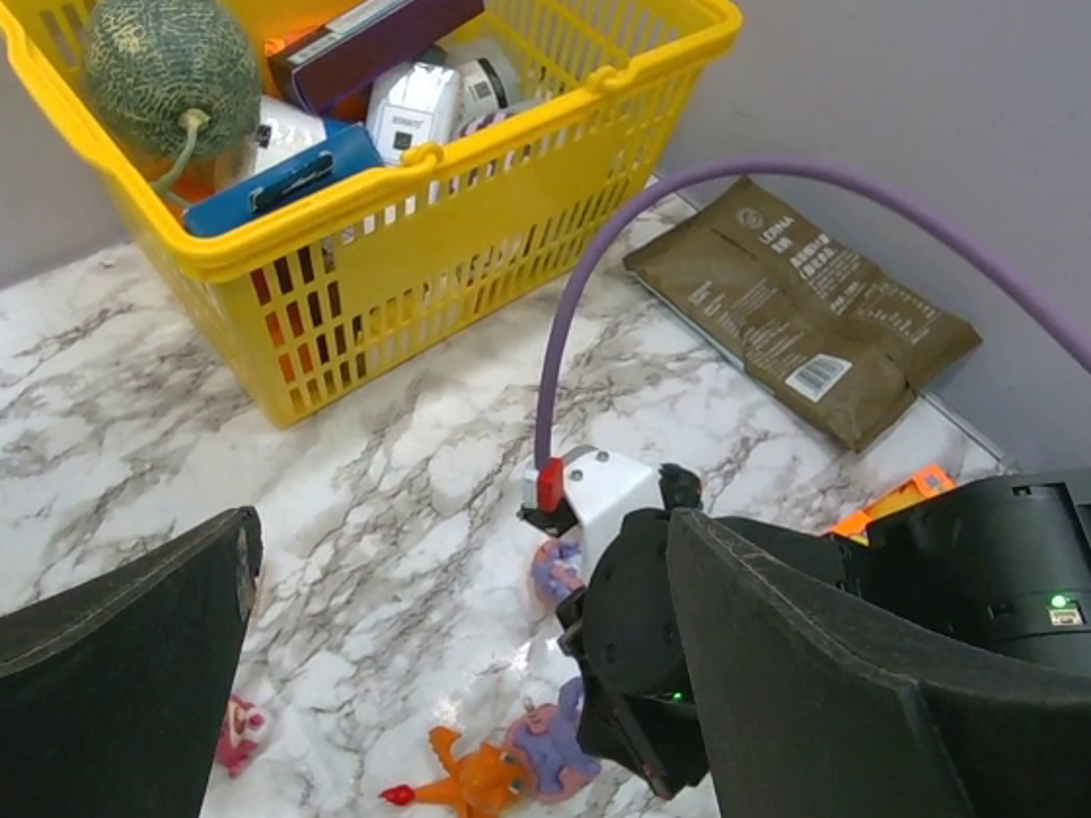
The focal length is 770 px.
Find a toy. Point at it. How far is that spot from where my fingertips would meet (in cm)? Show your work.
Where the fingertips would meet: pixel (461, 530), depth ≈ 14.9 cm
Toy: pixel (244, 725), depth ≈ 46.4 cm
Forward = object depth - fingertip depth = 46.4 - 14.9 = 31.5 cm
Right of the fingertips ≈ -14.6 cm
Down from the fingertips ≈ 16.0 cm
Straight-line distance = √(forward² + right² + down²) = √(31.5² + (-14.6)² + 16.0²) = 38.2 cm
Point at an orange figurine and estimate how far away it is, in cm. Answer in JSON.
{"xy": [482, 789], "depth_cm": 43.8}
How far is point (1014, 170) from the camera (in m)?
0.604
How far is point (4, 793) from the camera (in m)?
0.074
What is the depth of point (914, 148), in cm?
65.4
